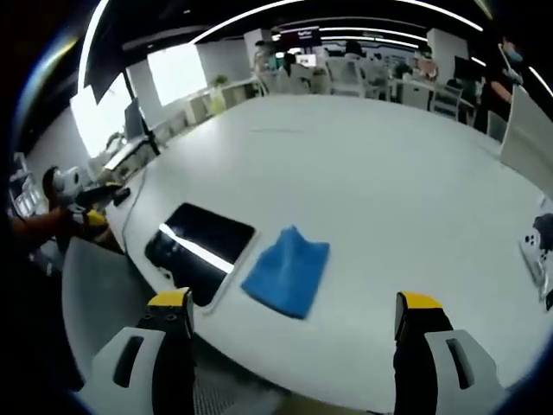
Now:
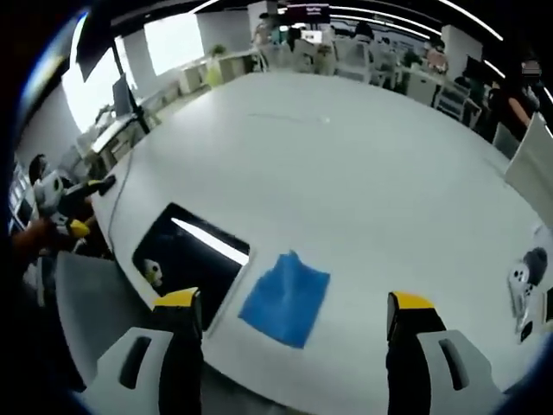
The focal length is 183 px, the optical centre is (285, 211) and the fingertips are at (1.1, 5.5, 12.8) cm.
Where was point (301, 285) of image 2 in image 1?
[301, 254]
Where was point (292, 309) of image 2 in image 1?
[292, 278]
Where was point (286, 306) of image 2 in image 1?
[286, 275]
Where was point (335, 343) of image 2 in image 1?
[340, 311]
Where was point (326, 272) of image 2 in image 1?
[325, 242]
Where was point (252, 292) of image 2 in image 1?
[255, 265]
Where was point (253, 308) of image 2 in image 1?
[255, 279]
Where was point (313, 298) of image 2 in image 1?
[313, 267]
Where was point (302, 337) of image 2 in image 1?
[304, 306]
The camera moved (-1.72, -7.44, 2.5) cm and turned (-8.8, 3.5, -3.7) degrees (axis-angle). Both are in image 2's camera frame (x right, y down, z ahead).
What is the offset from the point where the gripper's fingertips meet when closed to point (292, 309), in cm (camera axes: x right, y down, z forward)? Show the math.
Match in image 1: (292, 278)
Lens distortion: too large to triangulate
Depth by eye ≈ 20.8 cm
Right of the camera ≈ 0.9 cm
Down from the camera ≈ 12.5 cm
Offset = (right, down, depth) − fingertips = (0.9, 12.5, 20.8) − (1.1, 5.5, 12.8) = (-0.2, 7.0, 8.0) cm
Between the fingers? no
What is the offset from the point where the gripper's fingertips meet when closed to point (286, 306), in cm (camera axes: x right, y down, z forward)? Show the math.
Match in image 1: (286, 275)
Lens distortion: too large to triangulate
Depth by eye ≈ 21.1 cm
Right of the camera ≈ 0.1 cm
Down from the camera ≈ 12.1 cm
Offset = (right, down, depth) − fingertips = (0.1, 12.1, 21.1) − (1.1, 5.5, 12.8) = (-1.0, 6.6, 8.3) cm
Between the fingers? no
